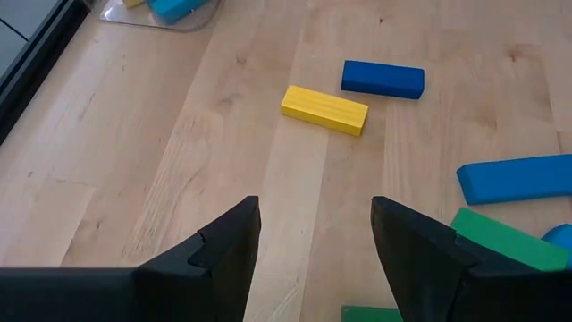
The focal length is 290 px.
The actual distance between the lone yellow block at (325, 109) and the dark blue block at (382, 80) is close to 59 mm.
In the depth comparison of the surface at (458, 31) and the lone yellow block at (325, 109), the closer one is the lone yellow block at (325, 109).
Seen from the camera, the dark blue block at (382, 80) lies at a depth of 255 mm.
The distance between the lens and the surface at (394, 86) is 253 mm.
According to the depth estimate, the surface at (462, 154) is 238 mm from the camera.
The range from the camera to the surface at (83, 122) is 272 mm.
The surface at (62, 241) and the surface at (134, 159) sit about 83 mm from each other.
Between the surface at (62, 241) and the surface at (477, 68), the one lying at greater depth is the surface at (477, 68).
